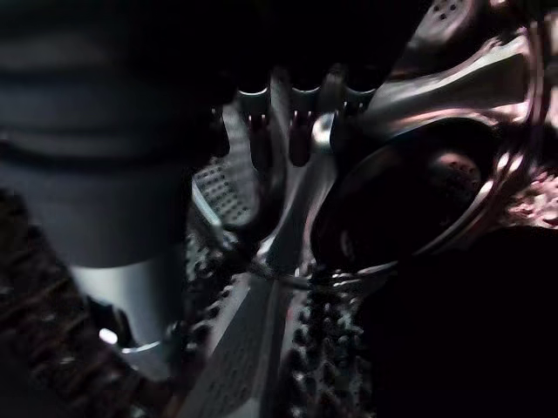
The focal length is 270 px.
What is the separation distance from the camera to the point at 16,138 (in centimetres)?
5.0

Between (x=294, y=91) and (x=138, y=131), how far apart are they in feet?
0.233

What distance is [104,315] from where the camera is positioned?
0.079m

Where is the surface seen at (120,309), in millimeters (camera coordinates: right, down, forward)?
(-41, 25, 79)

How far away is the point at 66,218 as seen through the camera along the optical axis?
0.062 metres

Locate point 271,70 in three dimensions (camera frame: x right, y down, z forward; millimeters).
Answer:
(2, -54, 98)

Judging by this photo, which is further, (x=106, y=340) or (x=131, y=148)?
(x=106, y=340)

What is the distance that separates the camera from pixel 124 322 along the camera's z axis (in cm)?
8.1

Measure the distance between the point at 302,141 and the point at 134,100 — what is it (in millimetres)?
98

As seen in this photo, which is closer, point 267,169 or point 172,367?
point 172,367

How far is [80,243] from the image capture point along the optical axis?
2.60 inches

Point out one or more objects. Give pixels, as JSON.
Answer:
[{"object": "washing machine drum", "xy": [419, 182]}]

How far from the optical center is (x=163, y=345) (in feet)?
0.300

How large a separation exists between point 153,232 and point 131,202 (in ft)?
0.034

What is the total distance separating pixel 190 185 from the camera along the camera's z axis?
0.245 ft

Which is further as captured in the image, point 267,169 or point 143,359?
point 267,169

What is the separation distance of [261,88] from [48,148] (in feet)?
0.253

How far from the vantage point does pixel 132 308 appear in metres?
0.080
